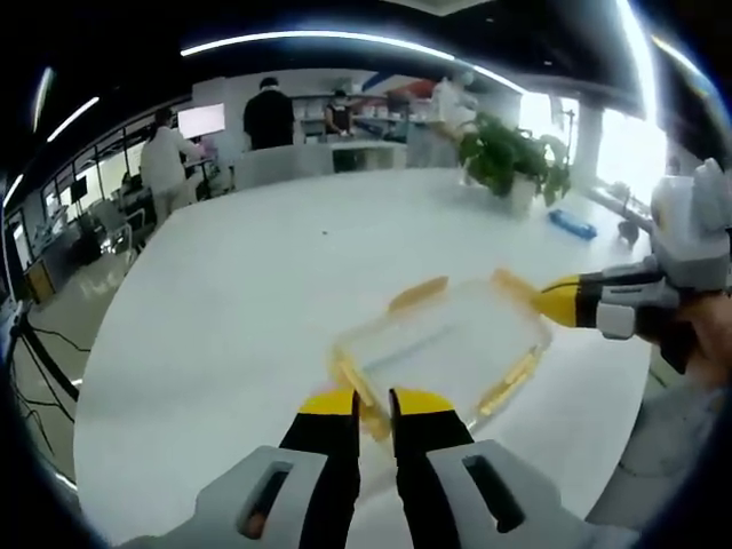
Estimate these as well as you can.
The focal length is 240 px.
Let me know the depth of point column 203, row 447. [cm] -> 13 cm
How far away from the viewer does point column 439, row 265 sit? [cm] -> 38 cm
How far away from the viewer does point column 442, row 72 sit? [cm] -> 380 cm
